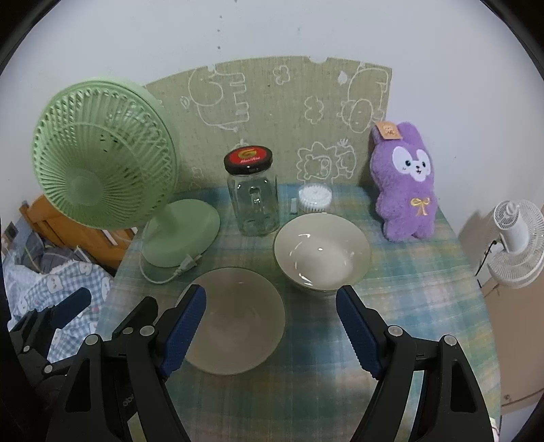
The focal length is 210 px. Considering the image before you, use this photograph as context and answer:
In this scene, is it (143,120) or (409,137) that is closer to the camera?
(143,120)

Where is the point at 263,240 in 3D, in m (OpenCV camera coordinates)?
(-0.012, 0.013, 0.365)

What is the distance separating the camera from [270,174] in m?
0.296

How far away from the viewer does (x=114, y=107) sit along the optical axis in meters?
0.125

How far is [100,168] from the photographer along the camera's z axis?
0.149 metres

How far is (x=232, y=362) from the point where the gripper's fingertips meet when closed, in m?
0.111

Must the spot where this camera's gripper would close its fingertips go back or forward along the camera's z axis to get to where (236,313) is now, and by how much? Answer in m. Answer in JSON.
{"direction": "forward", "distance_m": 0.114}

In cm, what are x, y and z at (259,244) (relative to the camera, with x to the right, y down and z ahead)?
(-1.9, 2.0, 35.9)

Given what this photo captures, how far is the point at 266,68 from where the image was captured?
273mm

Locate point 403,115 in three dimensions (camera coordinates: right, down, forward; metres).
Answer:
(0.261, -0.232, 0.305)

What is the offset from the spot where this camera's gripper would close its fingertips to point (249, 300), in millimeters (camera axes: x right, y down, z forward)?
(-27, 44, 112)

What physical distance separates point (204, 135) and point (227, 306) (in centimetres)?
32.1

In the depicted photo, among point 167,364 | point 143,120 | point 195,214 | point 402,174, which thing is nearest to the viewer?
point 167,364

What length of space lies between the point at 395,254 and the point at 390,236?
3.4 cm

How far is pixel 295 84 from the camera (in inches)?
11.57

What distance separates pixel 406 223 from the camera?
305mm

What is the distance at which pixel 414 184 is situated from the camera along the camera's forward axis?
28.6cm

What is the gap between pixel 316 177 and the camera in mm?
434

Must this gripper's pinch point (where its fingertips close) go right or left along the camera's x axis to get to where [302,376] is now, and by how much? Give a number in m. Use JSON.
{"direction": "right", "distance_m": 0.038}

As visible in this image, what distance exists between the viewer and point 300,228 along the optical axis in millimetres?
294

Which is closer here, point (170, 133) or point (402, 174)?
point (170, 133)

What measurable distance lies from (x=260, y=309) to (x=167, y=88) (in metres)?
0.408

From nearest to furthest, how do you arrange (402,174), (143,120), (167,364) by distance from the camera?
(167,364) → (143,120) → (402,174)

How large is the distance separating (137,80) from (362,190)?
528 millimetres

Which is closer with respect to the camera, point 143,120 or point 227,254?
point 143,120

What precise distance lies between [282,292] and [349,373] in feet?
0.490

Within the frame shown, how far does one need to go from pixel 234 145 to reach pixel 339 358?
15.91 inches
